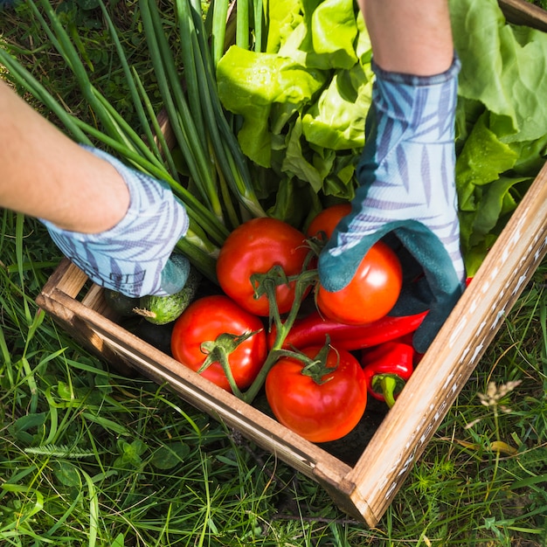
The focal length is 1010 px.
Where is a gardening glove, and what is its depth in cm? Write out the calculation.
Position in the image: (407, 197)
Edge pixels: (410, 76), (415, 346)
Apparent size = sqrt((415 - 410)^2 + (346 - 76)^2) = 270 px
Real size ≈ 18.4 cm
Distance from the camera = focal length * real size / apparent size = 1010 * 18.4 / 270 = 68.8 cm
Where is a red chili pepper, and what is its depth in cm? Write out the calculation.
Position in the image: (345, 332)
Edge pixels: (268, 337), (420, 323)
Apparent size = sqrt((420 - 268)^2 + (337 - 323)^2) = 153 px
Real size ≈ 12.2 cm
Distance from the camera = focal length * real size / apparent size = 1010 * 12.2 / 153 = 80.5 cm
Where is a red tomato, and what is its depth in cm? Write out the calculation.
Position in the image: (316, 398)
Edge pixels: (266, 394), (366, 398)
Apparent size = sqrt((366 - 266)^2 + (398 - 394)^2) = 100 px
Real size ≈ 7.6 cm
Distance from the camera = focal length * real size / apparent size = 1010 * 7.6 / 100 = 76.8 cm
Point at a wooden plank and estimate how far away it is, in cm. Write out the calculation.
Position in the image: (207, 395)
Edge pixels: (50, 295), (351, 487)
Apparent size = sqrt((351 - 50)^2 + (487 - 295)^2) = 357 px
Real size ≈ 26.7 cm
Distance from the camera = focal length * real size / apparent size = 1010 * 26.7 / 357 = 75.5 cm
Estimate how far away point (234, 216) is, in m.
0.844
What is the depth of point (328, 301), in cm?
74.4
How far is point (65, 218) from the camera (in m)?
0.614
